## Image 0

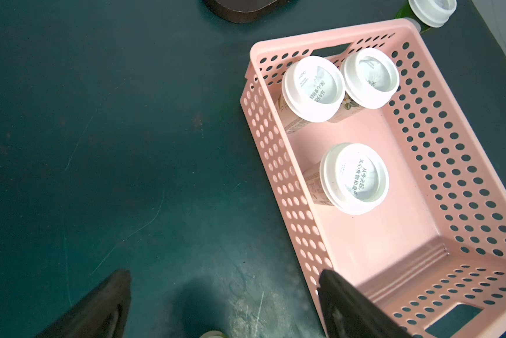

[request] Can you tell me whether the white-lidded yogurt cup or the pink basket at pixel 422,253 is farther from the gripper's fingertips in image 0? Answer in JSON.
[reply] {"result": "pink basket"}
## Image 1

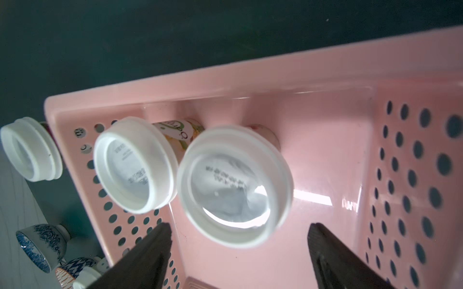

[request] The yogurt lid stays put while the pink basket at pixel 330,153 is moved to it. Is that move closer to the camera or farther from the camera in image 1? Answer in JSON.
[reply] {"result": "closer"}
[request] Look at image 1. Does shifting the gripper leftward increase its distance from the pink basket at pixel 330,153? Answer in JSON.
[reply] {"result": true}
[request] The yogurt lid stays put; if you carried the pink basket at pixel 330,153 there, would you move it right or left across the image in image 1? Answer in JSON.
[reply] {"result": "left"}
